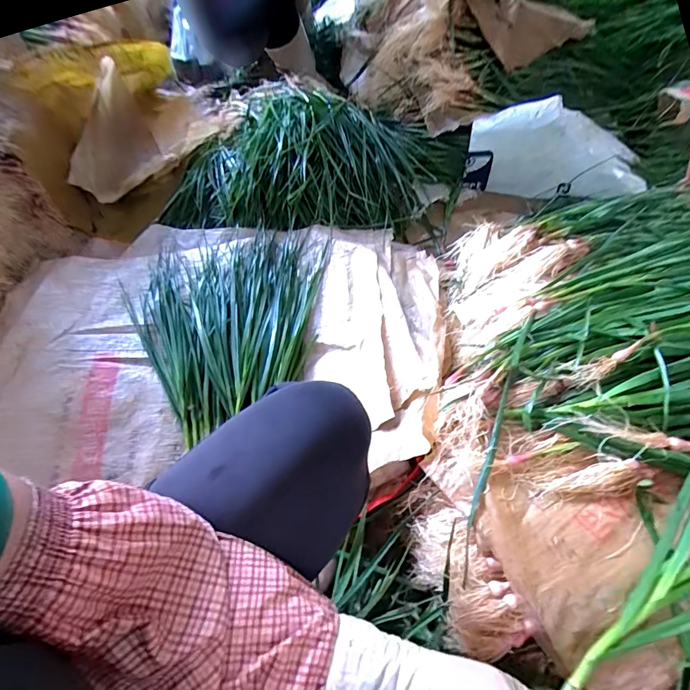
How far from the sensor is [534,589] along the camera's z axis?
408 mm

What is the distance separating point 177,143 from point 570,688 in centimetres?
135.6

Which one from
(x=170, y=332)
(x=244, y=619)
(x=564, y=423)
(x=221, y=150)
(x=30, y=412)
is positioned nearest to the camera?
(x=244, y=619)

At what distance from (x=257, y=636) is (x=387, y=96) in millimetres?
1372

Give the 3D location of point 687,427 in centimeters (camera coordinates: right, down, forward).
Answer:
(40.9, 9.9, 47.1)

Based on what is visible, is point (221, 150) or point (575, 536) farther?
point (221, 150)

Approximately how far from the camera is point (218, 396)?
0.718m

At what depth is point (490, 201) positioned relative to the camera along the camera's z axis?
112.7 centimetres

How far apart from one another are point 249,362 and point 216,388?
0.078 metres

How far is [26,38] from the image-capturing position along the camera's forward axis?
1.029 m

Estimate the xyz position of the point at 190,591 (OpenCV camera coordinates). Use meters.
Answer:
(-0.108, 0.172, 0.275)

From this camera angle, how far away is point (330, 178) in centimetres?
93.8

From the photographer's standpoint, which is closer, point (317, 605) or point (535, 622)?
point (317, 605)

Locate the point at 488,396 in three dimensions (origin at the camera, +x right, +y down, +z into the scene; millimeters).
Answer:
(195, 70, 536)

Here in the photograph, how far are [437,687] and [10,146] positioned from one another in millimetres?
1155

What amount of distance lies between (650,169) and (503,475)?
3.545ft

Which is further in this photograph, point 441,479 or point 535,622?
point 441,479

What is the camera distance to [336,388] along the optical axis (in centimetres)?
37.8

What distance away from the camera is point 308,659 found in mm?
271

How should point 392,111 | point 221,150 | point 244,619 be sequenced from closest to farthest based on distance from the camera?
point 244,619
point 221,150
point 392,111

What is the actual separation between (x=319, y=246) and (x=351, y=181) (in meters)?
0.189

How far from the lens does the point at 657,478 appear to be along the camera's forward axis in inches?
18.39

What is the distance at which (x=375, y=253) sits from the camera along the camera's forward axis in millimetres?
878
